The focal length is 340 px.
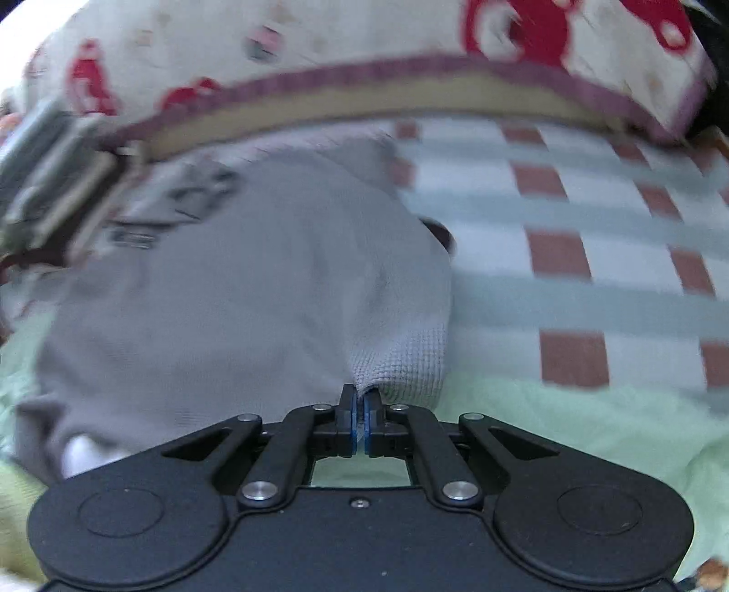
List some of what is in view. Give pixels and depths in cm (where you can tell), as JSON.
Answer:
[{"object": "grey knit sweater", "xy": [255, 283]}, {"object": "red-and-grey checked sheet", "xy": [570, 255], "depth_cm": 29.9}]

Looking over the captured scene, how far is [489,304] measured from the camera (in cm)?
28.8

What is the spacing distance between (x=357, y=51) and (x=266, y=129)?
0.853 ft

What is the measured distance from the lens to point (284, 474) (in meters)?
0.060

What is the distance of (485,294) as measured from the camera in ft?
0.965

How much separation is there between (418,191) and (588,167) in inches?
10.47

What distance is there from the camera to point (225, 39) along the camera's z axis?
438mm

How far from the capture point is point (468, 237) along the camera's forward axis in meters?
0.337

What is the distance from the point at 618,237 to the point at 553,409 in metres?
0.232

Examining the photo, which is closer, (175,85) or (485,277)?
(485,277)

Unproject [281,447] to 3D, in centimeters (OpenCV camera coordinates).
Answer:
(-1.8, 3.0, 7.1)

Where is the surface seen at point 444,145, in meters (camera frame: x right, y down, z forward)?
(0.125, -0.253, 0.450)

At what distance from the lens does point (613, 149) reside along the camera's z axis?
1.291 feet

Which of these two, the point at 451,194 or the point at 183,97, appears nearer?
the point at 451,194

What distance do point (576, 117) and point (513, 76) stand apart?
0.143 meters

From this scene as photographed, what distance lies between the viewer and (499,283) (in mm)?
298

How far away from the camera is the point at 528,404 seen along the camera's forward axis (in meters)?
0.231

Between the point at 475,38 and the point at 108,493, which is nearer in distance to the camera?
the point at 108,493
